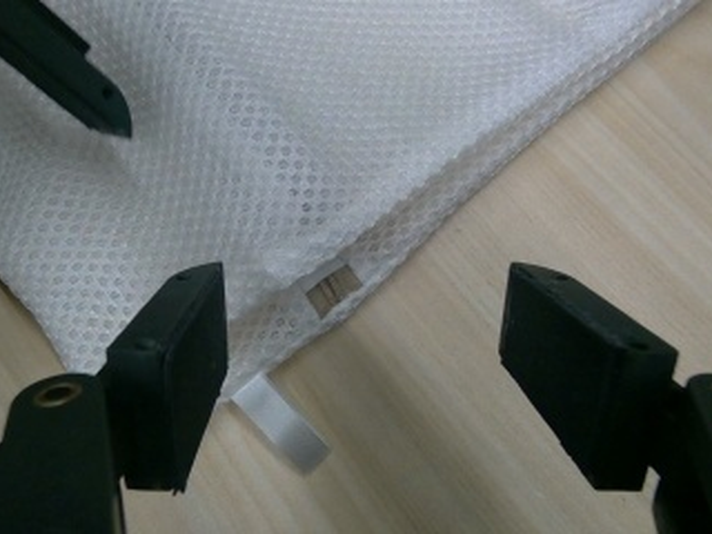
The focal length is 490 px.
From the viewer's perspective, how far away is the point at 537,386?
88 millimetres

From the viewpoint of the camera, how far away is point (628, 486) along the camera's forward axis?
73 millimetres

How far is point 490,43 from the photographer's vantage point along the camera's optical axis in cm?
16.4

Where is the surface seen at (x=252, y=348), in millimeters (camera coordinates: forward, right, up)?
(135, -29, -23)

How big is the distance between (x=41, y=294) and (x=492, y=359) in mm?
134

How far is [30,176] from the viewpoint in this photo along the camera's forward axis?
0.487 feet

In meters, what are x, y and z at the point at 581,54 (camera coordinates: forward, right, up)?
(0.159, 0.072, 0.068)

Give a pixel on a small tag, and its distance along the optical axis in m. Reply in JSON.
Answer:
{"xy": [283, 423], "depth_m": 0.139}

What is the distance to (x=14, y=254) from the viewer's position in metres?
0.141

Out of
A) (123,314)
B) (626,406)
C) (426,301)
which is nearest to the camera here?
(626,406)

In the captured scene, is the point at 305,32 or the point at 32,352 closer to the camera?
the point at 32,352

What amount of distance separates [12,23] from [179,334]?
0.110 meters

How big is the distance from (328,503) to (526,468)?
56 mm

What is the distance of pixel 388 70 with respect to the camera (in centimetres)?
16.2

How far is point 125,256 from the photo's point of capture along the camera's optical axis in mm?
137

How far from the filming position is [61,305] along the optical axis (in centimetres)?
13.0

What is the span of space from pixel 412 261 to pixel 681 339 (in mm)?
81

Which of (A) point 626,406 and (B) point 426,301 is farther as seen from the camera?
(B) point 426,301
